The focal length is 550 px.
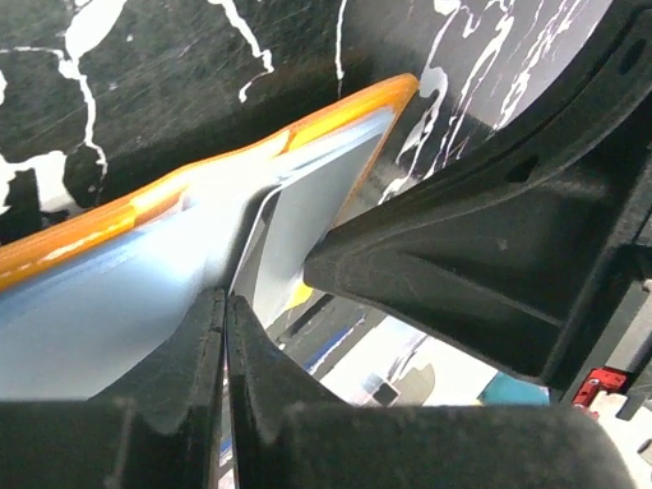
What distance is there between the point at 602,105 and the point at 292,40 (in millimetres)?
72

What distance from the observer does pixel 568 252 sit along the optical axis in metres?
0.160

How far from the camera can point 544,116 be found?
0.158 metres

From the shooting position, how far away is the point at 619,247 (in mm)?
145

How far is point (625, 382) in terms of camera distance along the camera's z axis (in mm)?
157

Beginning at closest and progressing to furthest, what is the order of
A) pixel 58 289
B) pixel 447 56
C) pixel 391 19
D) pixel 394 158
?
pixel 58 289
pixel 391 19
pixel 447 56
pixel 394 158

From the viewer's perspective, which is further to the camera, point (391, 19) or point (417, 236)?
point (417, 236)

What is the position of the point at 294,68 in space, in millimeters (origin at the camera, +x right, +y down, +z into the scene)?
(-7, -40, 125)

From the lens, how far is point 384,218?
0.576 ft

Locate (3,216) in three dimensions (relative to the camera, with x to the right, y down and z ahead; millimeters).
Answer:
(-53, -5, 83)

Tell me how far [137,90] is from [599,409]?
0.145 m

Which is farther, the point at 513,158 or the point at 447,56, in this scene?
the point at 447,56

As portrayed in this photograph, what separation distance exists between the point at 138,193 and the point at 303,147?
46mm

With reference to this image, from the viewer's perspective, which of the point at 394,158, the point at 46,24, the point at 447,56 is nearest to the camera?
the point at 46,24

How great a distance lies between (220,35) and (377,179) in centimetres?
12.8

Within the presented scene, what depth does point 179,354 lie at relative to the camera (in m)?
0.094

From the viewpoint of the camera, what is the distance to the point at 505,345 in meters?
0.177

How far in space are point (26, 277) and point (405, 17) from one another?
11.8 centimetres

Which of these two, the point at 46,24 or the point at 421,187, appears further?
the point at 421,187

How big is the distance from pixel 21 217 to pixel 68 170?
0.037ft

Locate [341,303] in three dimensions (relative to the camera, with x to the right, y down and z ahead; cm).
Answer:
(0.8, 3.3, 32.1)

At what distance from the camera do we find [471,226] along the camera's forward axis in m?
0.165

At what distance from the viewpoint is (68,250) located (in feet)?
0.297
